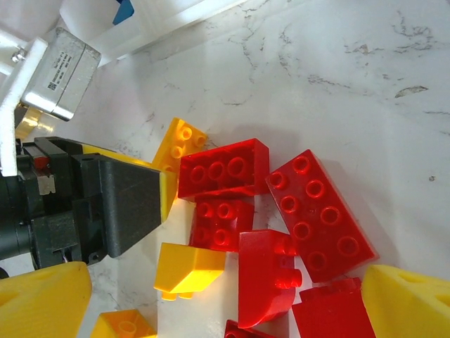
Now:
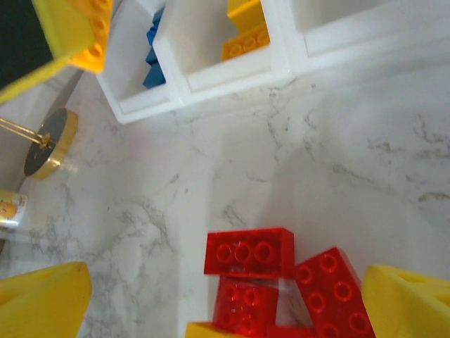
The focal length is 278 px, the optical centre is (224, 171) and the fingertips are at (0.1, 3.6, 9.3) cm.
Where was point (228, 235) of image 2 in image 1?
[201, 156]
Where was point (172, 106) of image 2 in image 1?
[144, 41]
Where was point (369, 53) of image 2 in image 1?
out of view
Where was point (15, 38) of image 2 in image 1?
out of view
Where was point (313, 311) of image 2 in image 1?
[286, 213]
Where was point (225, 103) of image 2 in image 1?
[199, 33]
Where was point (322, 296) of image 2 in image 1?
[295, 198]
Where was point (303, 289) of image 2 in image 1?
[275, 195]
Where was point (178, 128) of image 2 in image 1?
[153, 66]
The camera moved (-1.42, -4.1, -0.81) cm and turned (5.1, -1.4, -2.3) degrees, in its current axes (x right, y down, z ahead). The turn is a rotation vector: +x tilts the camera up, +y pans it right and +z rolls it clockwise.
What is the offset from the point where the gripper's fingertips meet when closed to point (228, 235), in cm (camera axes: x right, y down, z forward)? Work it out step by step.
Match in image 1: (201, 156)
Lens distortion: small
With the camera's turn undone = (201, 156) rotated by (-5.1, 1.4, 2.3) degrees = (208, 180)
Parallax in y = 180 − 235 = -55 px
Pixels from centre = 180 − 171 = 9 px
Depth = (focal length × move down − pixels from centre × move ahead) / parallax = (278 × (-4.1) − 9 × (-0.81)) / (-55) = (-1139.8 − (-7.29)) / (-55) = -1132.51 / (-55) = 20.6 cm
Right of the camera = (x − centre x) × depth / focal length = (228 − 224) × 20.6 / 278 = 0.3 cm
Down from the camera = (y − centre y) × depth / focal length = (235 − 171) × 20.6 / 278 = 4.7 cm
From the fingertips = (right, down, depth) − fingertips = (0.3, 4.7, 20.6) − (0.1, 3.6, 9.3) = (0.2, 1.1, 11.3) cm
Between the fingers? no
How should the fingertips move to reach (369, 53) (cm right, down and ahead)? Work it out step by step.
Match in image 1: out of view, so can't triangulate
Estimated depth ≈ 18.7 cm
Right of the camera ≈ 9.9 cm
Down from the camera ≈ -8.0 cm
From the fingertips = (right, down, depth) − fingertips = (9.9, -8.0, 18.7) − (0.1, 3.6, 9.3) = (9.8, -11.6, 9.4) cm
Between the fingers? no
